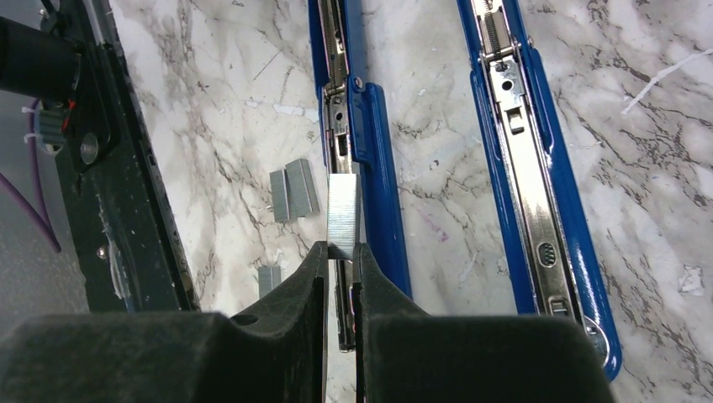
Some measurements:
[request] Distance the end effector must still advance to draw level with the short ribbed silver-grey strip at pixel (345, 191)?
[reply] 0.018 metres
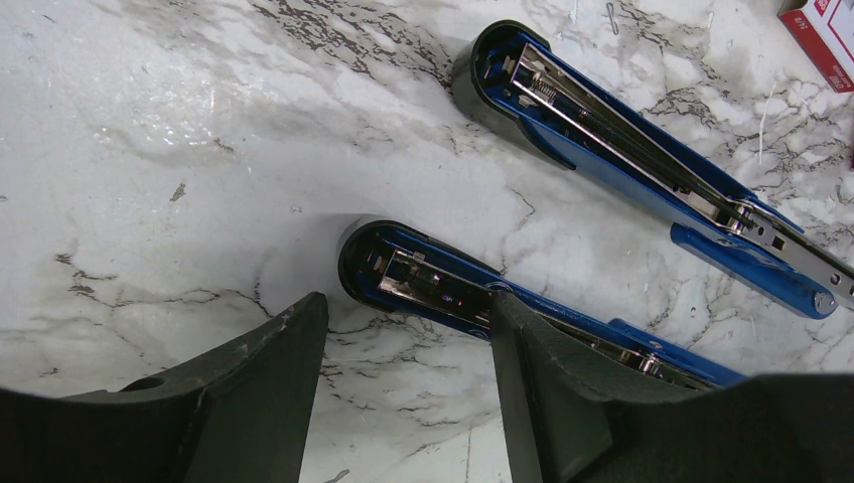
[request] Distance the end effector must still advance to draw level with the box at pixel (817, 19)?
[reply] 0.129 metres
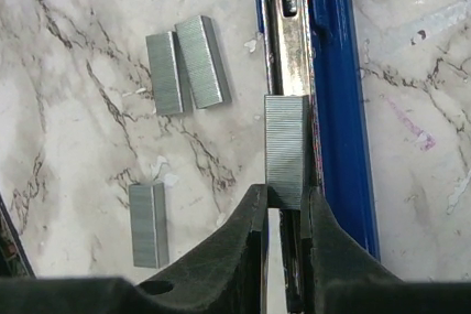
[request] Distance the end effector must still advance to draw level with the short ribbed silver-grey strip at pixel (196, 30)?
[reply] 0.070 metres
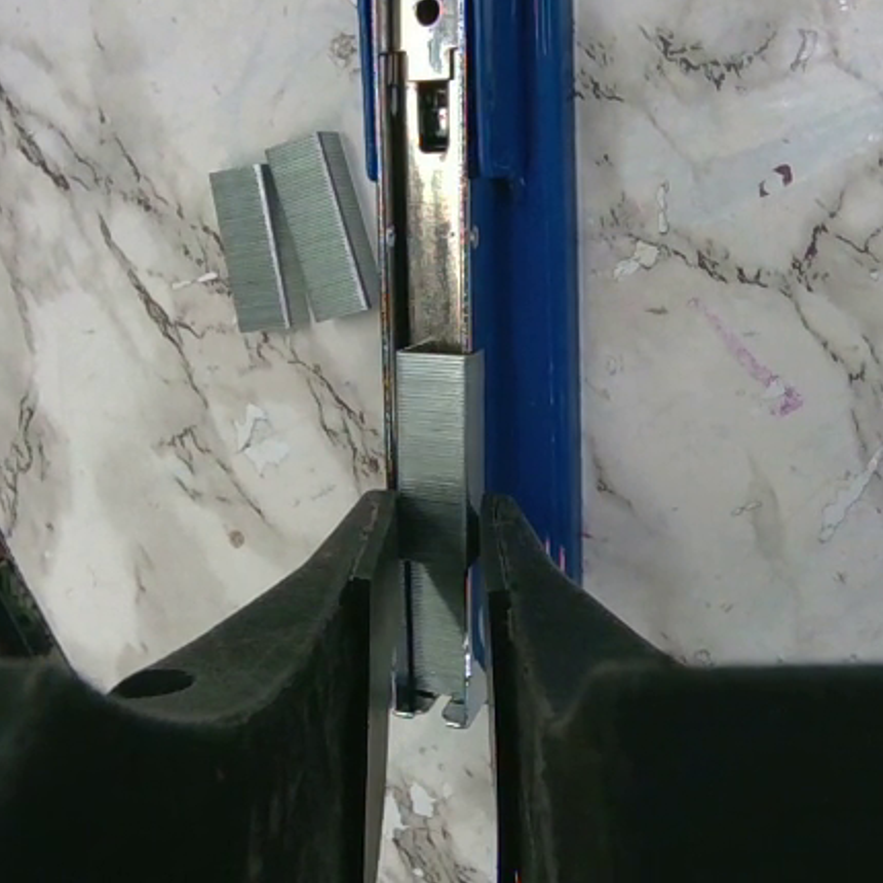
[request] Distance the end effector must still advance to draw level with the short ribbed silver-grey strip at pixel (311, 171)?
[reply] 0.061 metres
